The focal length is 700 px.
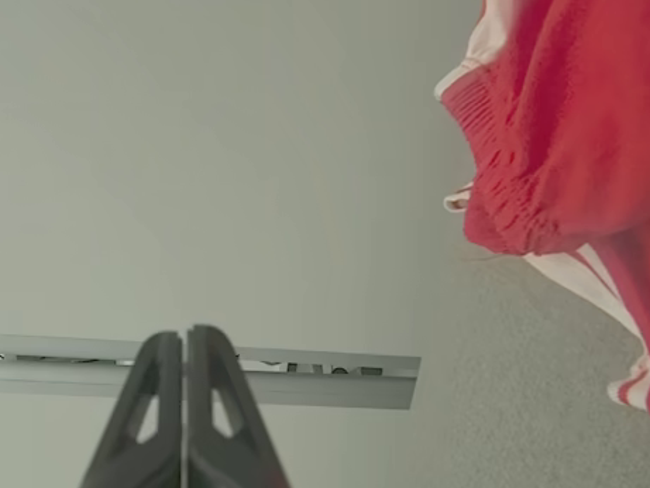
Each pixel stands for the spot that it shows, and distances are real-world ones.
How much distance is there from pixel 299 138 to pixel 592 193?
19.33 inches

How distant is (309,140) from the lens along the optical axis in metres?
0.701

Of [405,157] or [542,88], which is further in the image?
[405,157]

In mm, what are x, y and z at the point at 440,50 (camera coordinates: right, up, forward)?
(102, 178, 687)

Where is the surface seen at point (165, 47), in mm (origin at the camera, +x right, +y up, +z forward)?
(-151, 188, 657)

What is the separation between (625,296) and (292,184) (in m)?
0.485

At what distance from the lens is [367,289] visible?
76.1 centimetres

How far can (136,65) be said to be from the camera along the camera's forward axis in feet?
2.160

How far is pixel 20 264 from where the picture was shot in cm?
70.5

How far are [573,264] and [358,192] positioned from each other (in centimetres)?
45.1

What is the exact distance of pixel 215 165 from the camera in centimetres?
69.8

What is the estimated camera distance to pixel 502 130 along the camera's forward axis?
26.7 centimetres

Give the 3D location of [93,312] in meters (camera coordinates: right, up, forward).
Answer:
(-0.252, -0.074, 0.733)

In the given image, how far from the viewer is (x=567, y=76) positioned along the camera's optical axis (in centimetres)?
24.7

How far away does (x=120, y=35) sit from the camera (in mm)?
648

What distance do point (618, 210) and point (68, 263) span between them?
60.2 cm

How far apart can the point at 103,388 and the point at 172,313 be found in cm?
12.5

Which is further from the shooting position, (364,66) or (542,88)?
(364,66)

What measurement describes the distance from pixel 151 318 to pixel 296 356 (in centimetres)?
16.7

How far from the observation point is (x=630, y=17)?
22.4cm
